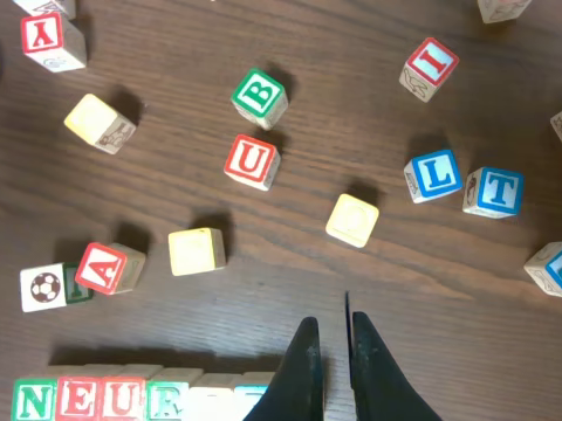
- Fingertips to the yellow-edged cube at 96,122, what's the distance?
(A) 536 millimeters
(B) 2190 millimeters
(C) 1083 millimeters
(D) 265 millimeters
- (D) 265 millimeters
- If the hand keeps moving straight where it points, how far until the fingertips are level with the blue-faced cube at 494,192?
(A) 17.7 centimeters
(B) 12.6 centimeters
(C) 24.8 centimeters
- (A) 17.7 centimeters
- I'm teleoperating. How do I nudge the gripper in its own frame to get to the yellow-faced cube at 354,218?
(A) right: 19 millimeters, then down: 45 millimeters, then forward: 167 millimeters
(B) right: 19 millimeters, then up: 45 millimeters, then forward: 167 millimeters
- (A) right: 19 millimeters, then down: 45 millimeters, then forward: 167 millimeters
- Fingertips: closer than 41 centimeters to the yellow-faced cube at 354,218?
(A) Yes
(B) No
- (A) Yes
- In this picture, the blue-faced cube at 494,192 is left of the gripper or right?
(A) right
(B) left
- (A) right
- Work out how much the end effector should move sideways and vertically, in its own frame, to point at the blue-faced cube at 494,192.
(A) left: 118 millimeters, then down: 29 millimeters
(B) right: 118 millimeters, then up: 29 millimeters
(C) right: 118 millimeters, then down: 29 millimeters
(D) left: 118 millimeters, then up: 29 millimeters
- (C) right: 118 millimeters, then down: 29 millimeters
